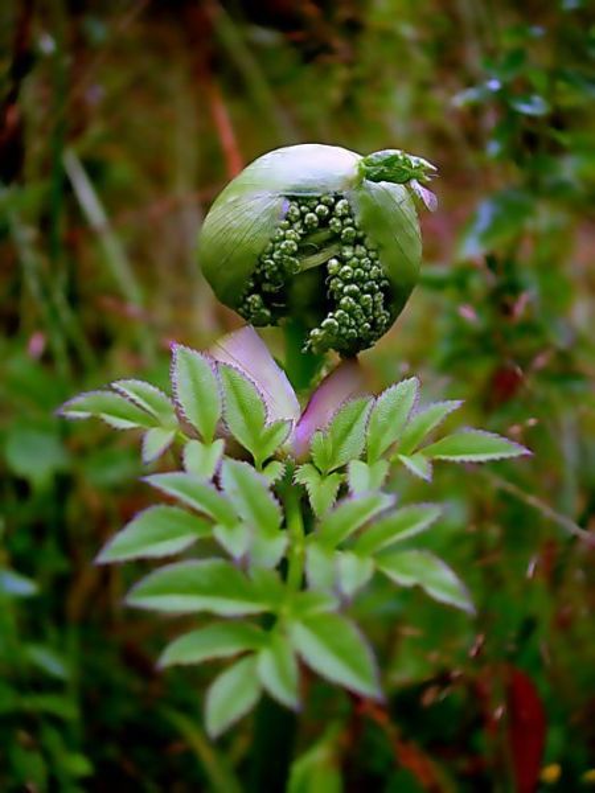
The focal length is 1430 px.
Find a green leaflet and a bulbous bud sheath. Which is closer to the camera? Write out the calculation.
Green leaflet: pixel (198, 590), depth: about 30.6 cm
Bulbous bud sheath: pixel (317, 242), depth: about 36.5 cm
Comparison: 30.6 < 36.5
Closer: green leaflet
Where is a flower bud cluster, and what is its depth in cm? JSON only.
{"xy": [343, 279], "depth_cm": 36.2}
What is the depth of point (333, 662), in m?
0.289
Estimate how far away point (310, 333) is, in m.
0.372
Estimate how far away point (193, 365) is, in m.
0.346
